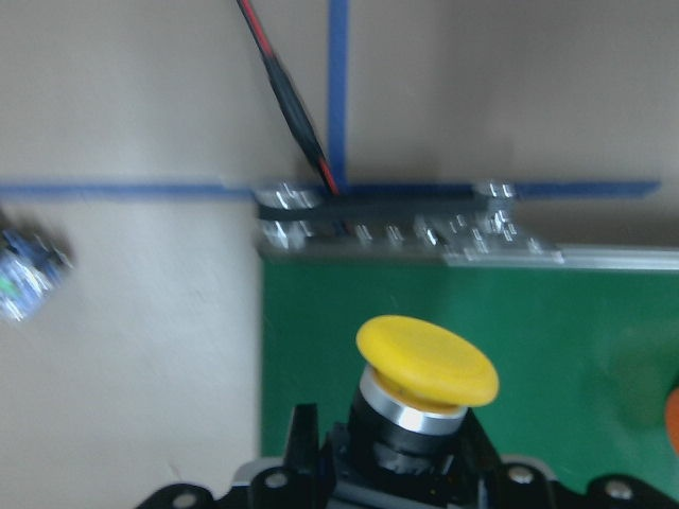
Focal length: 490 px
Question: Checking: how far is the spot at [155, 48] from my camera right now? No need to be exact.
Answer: About 10 in

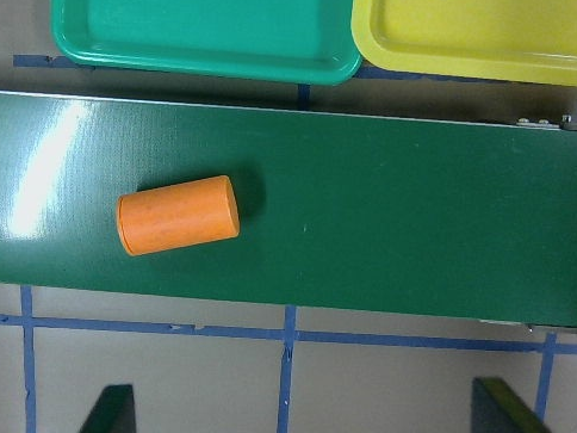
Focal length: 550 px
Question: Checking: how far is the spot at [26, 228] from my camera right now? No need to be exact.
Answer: About 17 in

